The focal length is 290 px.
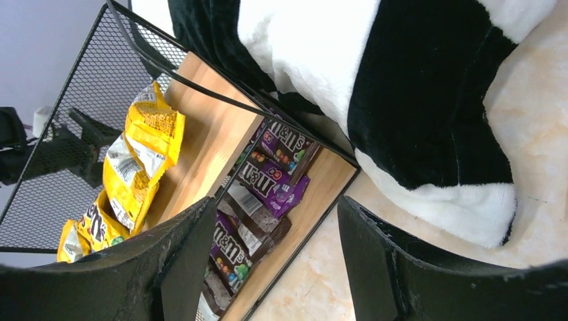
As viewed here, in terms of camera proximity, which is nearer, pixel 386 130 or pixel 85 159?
pixel 386 130

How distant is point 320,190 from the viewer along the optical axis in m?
0.34

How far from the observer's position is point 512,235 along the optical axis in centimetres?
23.3

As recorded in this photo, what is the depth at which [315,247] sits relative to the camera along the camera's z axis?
1.120ft

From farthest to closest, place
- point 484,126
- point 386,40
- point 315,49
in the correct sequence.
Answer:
point 484,126 → point 315,49 → point 386,40

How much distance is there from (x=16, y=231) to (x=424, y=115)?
0.42m

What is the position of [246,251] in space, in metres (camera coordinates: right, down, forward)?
(-0.047, 0.112, 0.363)

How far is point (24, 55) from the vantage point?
1.911 feet

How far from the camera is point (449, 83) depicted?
21.7cm

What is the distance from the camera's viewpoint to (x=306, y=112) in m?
0.38

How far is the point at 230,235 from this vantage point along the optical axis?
15.39 inches

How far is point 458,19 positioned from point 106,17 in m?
0.28

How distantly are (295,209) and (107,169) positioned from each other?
0.21 metres

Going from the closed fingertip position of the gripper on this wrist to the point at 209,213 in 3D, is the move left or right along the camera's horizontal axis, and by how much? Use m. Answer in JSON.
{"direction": "left", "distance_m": 0.030}

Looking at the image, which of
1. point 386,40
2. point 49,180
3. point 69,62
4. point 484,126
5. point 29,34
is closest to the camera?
point 386,40

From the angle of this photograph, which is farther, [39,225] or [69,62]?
[69,62]

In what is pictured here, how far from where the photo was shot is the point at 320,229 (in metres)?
0.34

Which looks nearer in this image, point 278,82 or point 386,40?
point 386,40

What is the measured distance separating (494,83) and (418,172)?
0.12 meters

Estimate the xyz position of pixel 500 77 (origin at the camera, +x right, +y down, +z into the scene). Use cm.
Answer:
(20.0, -7.8, 26.5)

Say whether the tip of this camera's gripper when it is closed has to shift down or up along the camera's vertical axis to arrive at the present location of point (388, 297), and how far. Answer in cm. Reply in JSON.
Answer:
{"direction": "down", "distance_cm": 1.8}

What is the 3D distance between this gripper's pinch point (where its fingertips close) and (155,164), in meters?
0.13

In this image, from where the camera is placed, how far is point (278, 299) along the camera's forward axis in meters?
0.35

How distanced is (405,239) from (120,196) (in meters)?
0.25

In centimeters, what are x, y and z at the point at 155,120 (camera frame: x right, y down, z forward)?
(-9.9, -3.3, 22.3)

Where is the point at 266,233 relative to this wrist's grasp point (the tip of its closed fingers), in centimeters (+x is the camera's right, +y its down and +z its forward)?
(-1.7, 6.6, 20.1)

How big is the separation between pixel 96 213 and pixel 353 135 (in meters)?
0.25
